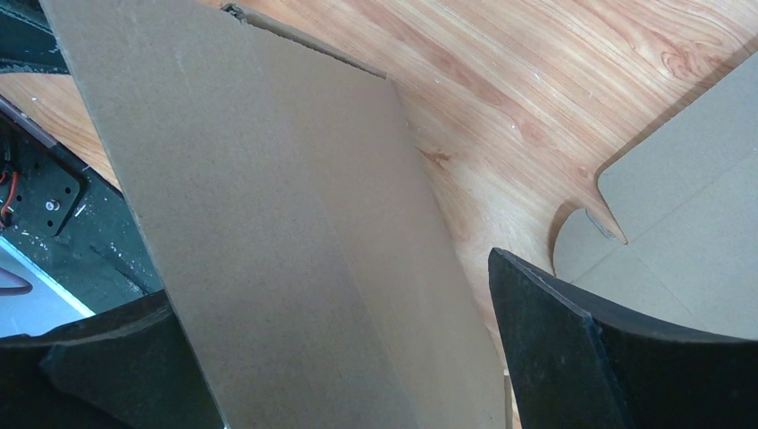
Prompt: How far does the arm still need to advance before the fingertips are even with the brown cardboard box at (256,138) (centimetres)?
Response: 1.2

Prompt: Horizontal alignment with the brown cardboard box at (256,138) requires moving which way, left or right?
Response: left

